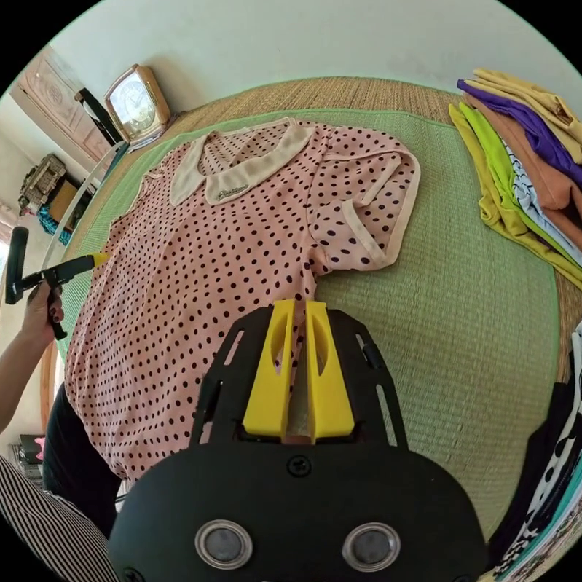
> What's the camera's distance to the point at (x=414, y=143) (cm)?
around 20.9 cm
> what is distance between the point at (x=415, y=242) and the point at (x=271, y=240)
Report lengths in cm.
around 14.2 cm
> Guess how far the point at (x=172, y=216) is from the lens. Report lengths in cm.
around 29.1 cm
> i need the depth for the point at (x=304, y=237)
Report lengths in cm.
around 18.0 cm
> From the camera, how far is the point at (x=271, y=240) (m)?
around 0.207 m
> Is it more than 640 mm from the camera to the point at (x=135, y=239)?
no
